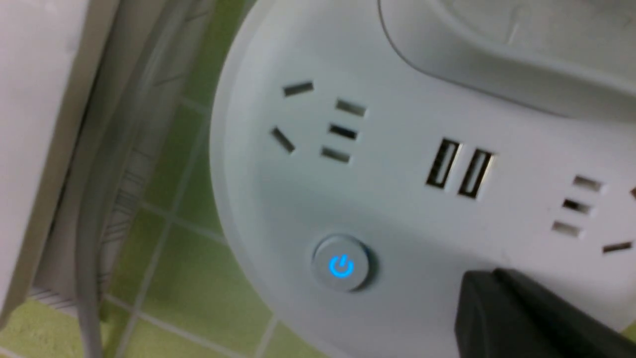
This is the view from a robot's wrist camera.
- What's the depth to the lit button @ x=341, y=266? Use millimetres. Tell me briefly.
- Roughly 120 mm.
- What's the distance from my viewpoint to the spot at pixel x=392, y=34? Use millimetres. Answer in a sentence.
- I'd estimate 109 mm.
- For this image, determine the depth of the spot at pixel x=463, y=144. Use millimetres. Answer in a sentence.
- I'd estimate 114 mm.
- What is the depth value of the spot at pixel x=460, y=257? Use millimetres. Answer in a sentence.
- I'd estimate 120 mm.
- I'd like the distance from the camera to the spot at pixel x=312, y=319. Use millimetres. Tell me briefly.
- Roughly 129 mm from the viewpoint.
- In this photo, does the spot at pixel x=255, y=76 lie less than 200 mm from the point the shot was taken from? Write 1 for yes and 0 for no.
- 1
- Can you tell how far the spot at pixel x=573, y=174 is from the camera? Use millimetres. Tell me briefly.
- Looks like 114 mm.
